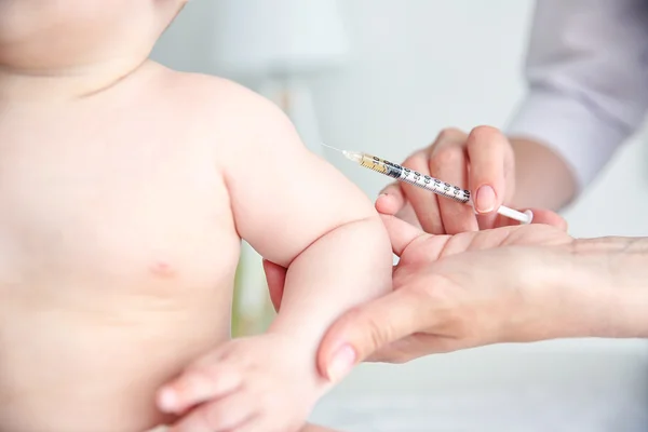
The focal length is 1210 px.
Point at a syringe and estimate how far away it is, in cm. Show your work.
Pixel: (426, 181)
Edge pixels: (322, 143), (529, 220)
Apparent span = sqrt((529 - 322)^2 + (220 - 143)^2) = 221 px
Physical span ≈ 11.5 cm
Distance from the camera = focal length * physical span / apparent span = 1210 * 11.5 / 221 = 63.0 cm
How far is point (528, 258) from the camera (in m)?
0.53
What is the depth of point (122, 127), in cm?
47.5
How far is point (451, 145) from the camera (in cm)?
69.4
